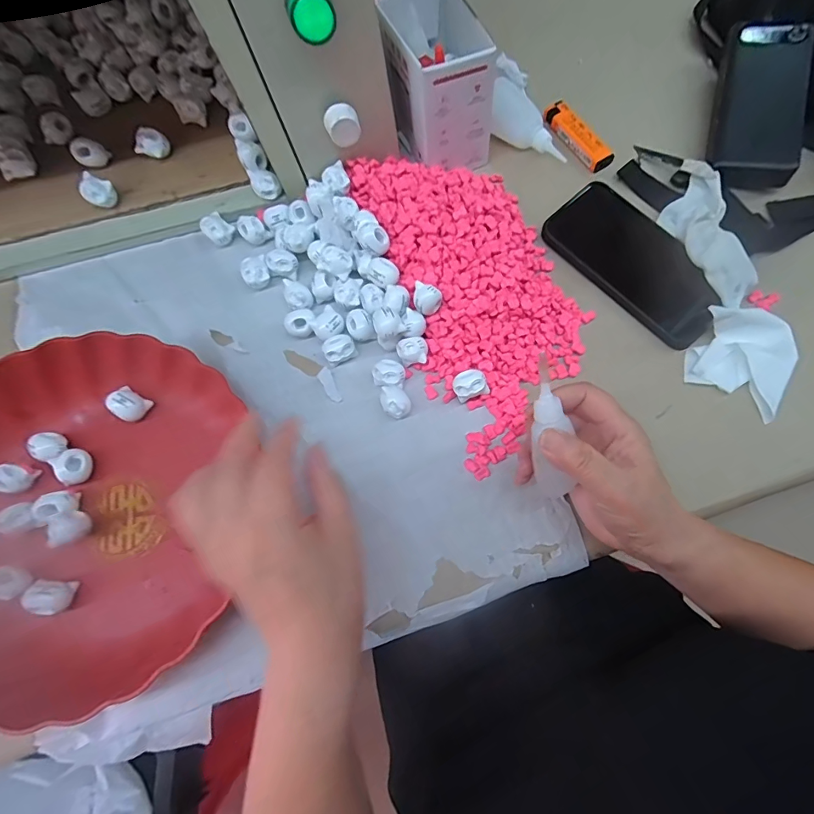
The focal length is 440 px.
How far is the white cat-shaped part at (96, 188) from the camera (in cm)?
37.6
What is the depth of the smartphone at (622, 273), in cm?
37.7
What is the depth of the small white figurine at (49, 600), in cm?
29.5
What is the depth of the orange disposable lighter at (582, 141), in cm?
41.7
